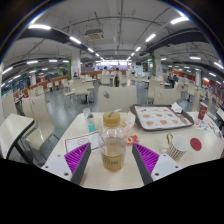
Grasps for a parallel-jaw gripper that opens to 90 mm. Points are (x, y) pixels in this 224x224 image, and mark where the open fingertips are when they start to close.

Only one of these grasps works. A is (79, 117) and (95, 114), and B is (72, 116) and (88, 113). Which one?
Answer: A

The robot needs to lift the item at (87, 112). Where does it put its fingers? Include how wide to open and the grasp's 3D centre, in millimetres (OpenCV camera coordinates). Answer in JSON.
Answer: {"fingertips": [[82, 119], [94, 115]], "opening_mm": 56, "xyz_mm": [-108, 27, 381]}

